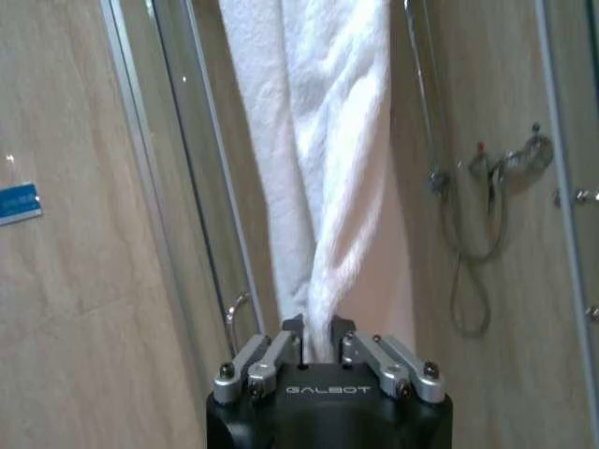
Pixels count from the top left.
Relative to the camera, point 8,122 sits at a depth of 697 mm.
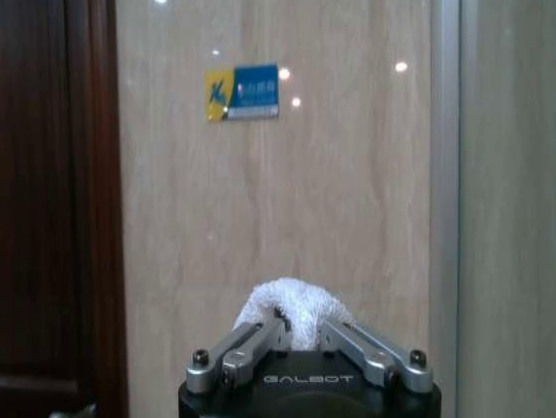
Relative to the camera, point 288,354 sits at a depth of 146 mm.
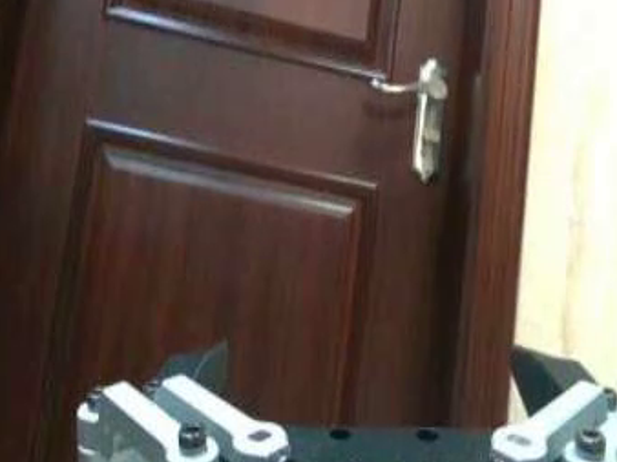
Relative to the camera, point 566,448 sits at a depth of 132 mm.
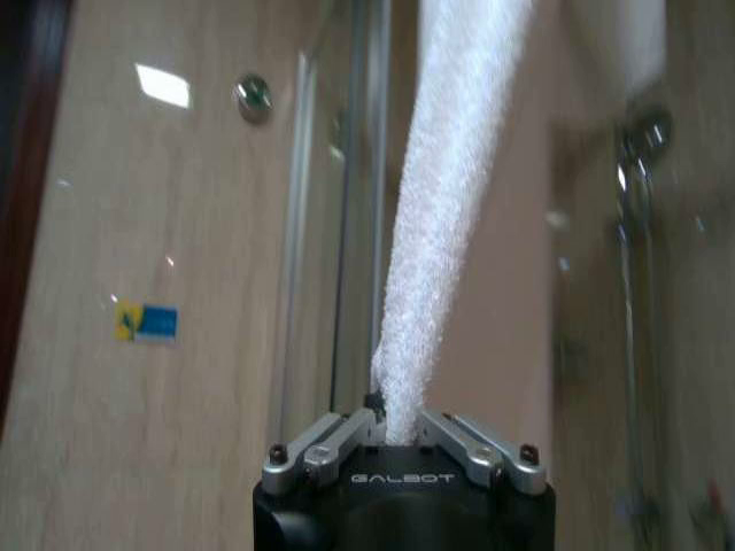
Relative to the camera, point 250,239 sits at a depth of 926 mm.
